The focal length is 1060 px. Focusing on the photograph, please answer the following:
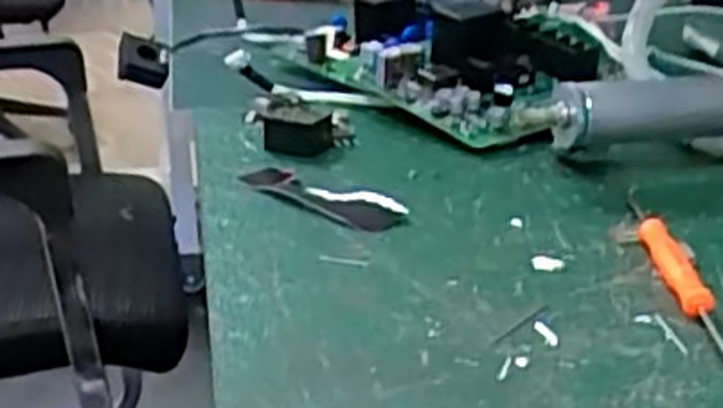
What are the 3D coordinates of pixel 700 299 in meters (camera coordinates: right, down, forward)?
(0.128, 0.036, 0.400)

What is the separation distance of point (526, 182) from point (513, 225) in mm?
72

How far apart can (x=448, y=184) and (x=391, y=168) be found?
0.113 feet

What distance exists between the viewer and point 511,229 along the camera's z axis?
47.7cm

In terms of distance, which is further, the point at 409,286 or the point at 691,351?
the point at 409,286

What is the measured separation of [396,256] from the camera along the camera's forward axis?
458mm

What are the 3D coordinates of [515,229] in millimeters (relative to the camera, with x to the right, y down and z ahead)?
(69, 11, 476)

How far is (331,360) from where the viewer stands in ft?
1.191

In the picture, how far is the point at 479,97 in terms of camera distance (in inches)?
24.90

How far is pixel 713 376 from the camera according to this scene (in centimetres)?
35.6

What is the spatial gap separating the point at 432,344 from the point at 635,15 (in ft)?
1.243

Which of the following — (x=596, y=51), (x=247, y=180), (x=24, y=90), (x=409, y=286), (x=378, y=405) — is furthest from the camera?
(x=24, y=90)

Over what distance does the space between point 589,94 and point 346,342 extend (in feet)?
0.701

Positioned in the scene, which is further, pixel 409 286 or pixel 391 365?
pixel 409 286

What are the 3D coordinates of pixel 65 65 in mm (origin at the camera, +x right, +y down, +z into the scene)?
(-403, -189, 1436)

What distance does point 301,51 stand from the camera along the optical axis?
2.602 feet

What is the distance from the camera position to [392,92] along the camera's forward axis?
0.656 metres

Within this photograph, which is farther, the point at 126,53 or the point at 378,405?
the point at 126,53

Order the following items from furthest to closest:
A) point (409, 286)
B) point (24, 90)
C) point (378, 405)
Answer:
1. point (24, 90)
2. point (409, 286)
3. point (378, 405)

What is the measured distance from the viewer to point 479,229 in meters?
0.484

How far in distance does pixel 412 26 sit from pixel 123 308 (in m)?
0.556

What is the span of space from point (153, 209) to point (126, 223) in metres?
0.041

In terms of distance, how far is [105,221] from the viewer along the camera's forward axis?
138.9 centimetres
